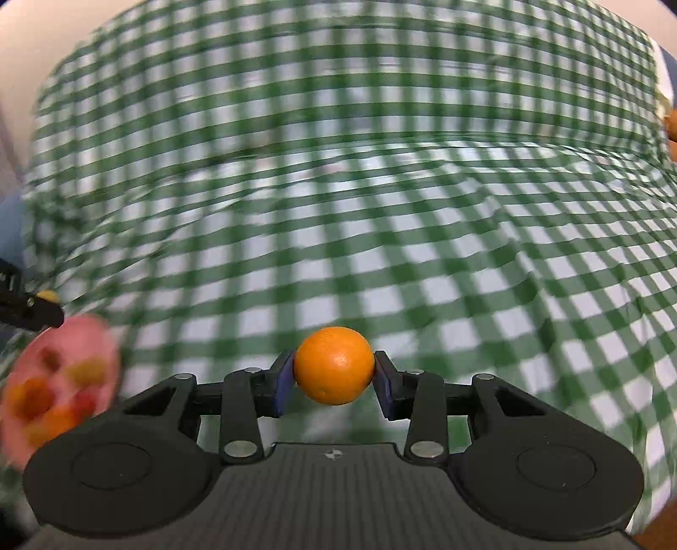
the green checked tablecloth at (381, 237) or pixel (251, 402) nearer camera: pixel (251, 402)
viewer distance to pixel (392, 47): 0.456 meters
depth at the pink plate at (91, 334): 0.278 meters
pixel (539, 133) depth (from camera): 0.547 meters
